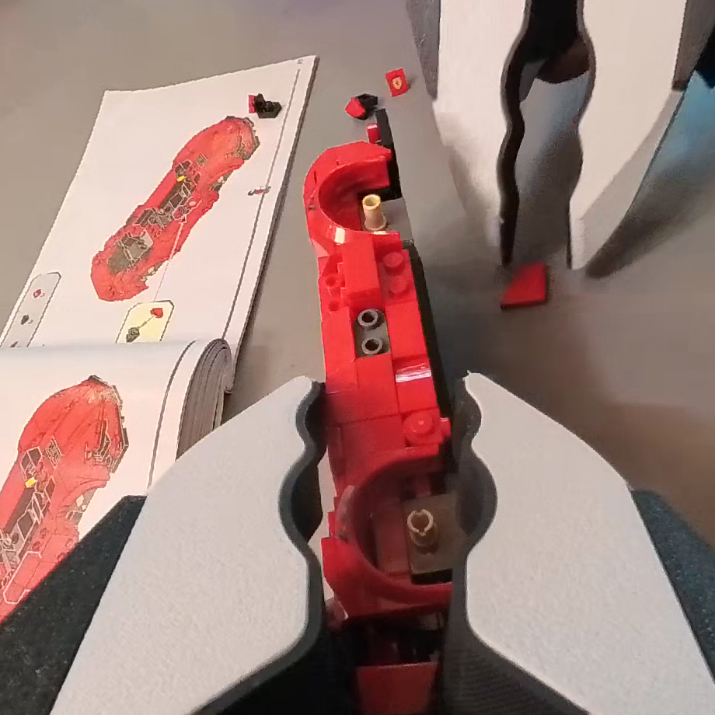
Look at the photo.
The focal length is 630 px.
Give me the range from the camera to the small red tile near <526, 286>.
21.7 centimeters
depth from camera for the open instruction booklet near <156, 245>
29.6 centimeters
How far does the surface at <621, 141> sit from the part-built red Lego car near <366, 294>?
9.3 centimeters
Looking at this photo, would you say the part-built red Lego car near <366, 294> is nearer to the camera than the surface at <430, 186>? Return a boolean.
True
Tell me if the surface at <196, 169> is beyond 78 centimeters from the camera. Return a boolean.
False
